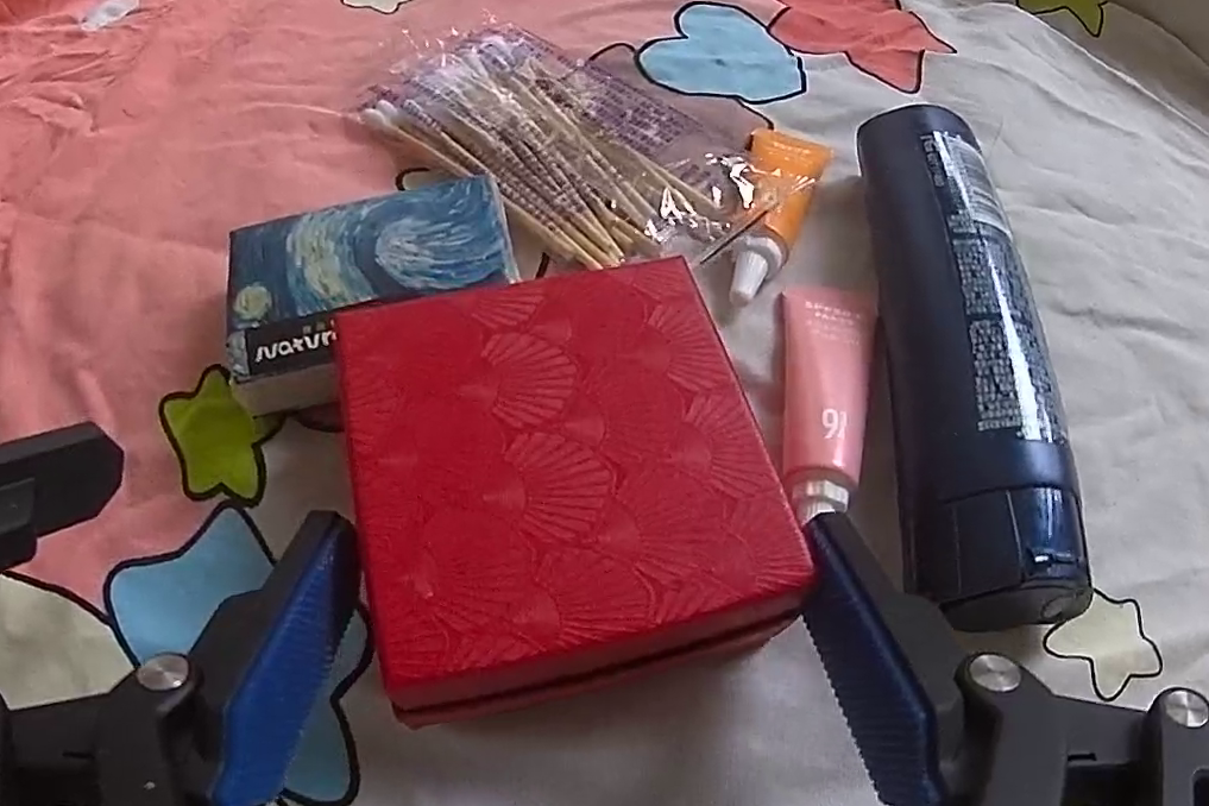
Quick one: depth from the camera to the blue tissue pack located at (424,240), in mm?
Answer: I'd say 154 mm.
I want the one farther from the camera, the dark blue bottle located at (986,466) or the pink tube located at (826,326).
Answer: The pink tube.
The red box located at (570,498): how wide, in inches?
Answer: Maybe 2.5 in.
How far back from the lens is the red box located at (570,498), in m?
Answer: Somewhere near 0.106 m.
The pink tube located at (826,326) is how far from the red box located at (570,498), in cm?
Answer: The distance is about 8.4 cm.
